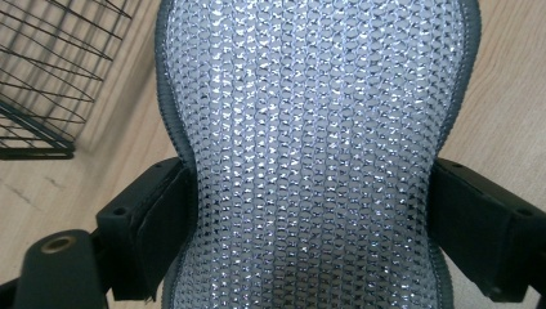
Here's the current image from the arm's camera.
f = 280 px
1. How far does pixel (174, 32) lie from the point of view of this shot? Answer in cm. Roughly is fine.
~8 cm.
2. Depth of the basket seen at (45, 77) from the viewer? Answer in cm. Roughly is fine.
~17 cm.
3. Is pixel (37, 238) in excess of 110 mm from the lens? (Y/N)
Y.
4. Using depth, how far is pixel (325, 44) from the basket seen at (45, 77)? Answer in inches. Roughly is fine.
~7 in.
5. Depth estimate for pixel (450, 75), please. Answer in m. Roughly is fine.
~0.08 m.
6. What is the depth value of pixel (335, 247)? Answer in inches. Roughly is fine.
~3 in.
